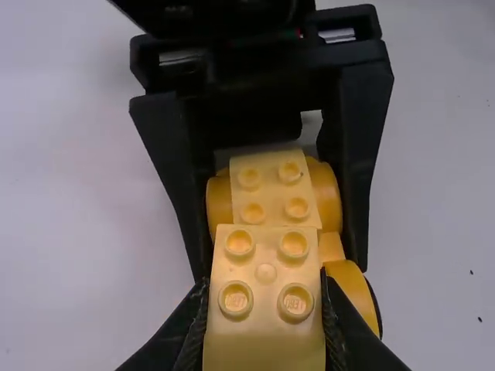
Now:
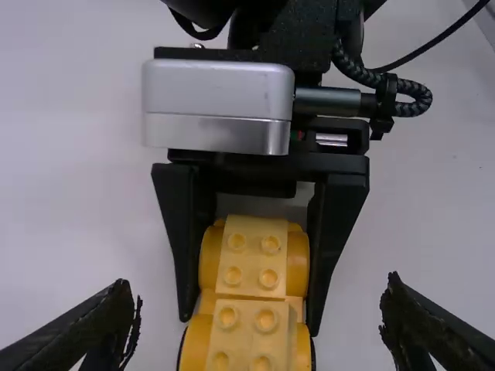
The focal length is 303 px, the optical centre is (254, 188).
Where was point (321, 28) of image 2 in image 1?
moved
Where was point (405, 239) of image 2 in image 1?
[403, 184]
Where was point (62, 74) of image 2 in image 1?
[22, 30]
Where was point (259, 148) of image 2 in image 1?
moved
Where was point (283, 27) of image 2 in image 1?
moved
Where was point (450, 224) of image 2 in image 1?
[456, 166]
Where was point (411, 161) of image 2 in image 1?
[409, 102]
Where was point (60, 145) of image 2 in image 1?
[16, 101]
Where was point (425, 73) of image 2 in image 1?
[426, 13]
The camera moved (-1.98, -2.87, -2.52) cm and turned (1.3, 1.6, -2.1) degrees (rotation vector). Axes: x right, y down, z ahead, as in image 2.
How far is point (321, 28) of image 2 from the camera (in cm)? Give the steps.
In image 1: it moved, so can't triangulate
Depth by eye ≈ 11.2 cm
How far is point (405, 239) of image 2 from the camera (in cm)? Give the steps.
In image 1: (403, 184)
Lens distortion: small
With the camera's turn undone = (403, 184) rotated by (-1.3, -1.6, 2.1) degrees = (393, 196)
Parallax in y = 196 - 239 = -43 px
Pixels from centre = 196 - 188 = 8 px
Depth = (focal length · move down - pixels from centre · move ahead) / parallax = (303 · (-2.87) - 8 · (-2.52)) / (-43) = (-869.61 - (-20.16)) / (-43) = -849.45 / (-43) = 19.8 cm
